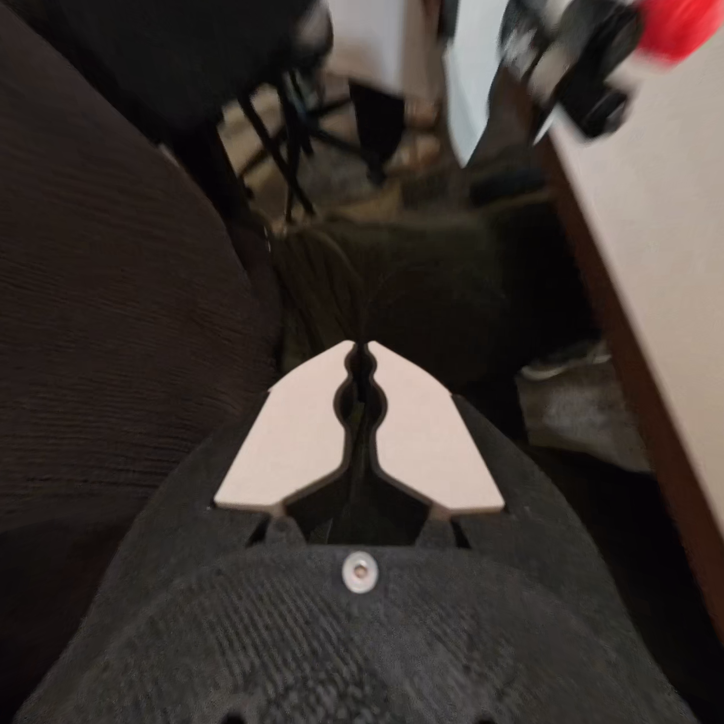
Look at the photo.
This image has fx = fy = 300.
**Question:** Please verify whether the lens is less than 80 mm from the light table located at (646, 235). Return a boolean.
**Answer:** false

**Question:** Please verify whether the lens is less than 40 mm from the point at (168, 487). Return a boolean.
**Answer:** false

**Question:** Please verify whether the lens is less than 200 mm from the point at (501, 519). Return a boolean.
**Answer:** true

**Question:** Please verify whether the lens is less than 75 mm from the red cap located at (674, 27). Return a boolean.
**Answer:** false

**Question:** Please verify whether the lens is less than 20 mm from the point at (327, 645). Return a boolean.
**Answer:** false

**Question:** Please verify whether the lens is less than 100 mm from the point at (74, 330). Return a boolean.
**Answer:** false

